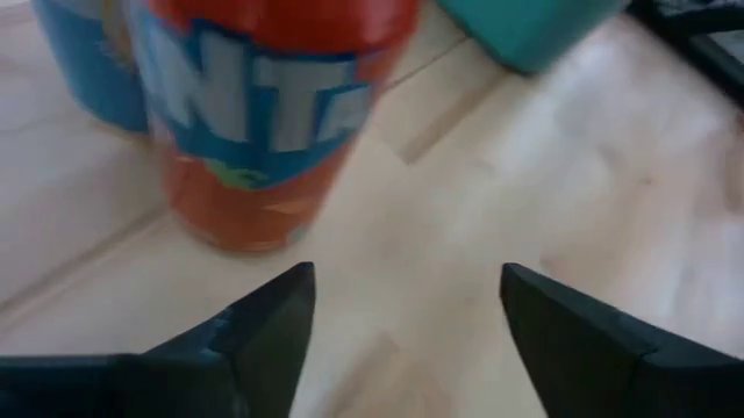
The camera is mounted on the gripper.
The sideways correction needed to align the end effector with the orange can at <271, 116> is 33 millimetres to the left.
